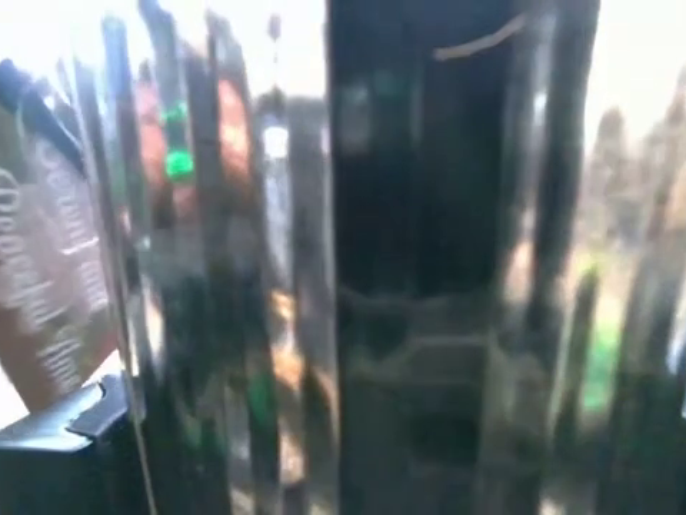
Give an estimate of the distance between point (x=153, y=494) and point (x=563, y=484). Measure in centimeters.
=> 5.7 cm
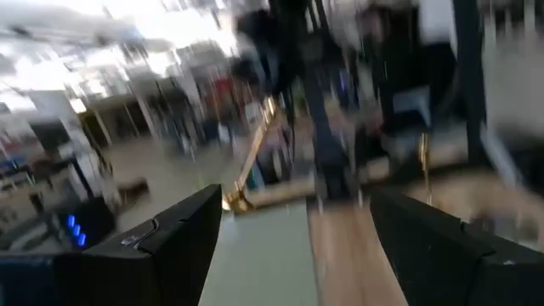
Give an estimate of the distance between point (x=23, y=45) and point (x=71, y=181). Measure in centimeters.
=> 174.5 cm
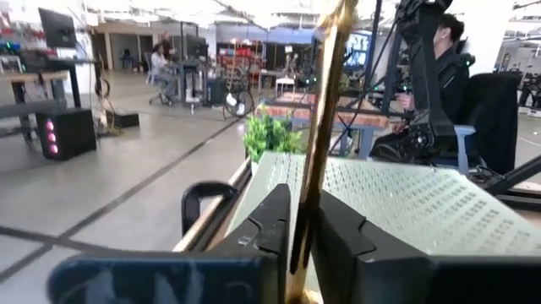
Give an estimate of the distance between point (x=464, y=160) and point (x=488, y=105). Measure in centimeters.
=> 37.7 cm
